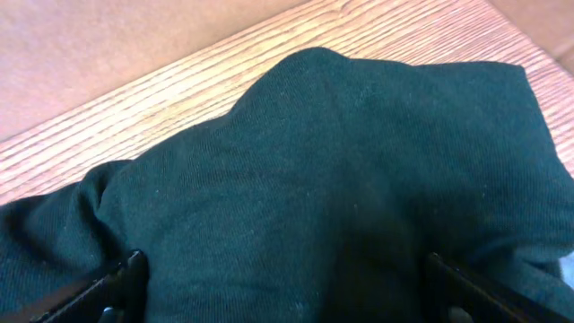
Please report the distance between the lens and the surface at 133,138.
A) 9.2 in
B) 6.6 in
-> A
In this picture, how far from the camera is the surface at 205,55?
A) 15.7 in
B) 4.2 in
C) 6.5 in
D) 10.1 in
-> D
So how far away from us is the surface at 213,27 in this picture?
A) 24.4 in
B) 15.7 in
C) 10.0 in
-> C
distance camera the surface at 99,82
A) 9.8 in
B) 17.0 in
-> A
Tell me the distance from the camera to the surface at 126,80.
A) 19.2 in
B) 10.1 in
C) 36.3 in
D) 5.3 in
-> B
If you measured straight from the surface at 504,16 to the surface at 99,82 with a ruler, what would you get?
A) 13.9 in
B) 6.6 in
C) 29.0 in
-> A
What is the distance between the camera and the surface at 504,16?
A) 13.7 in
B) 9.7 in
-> B
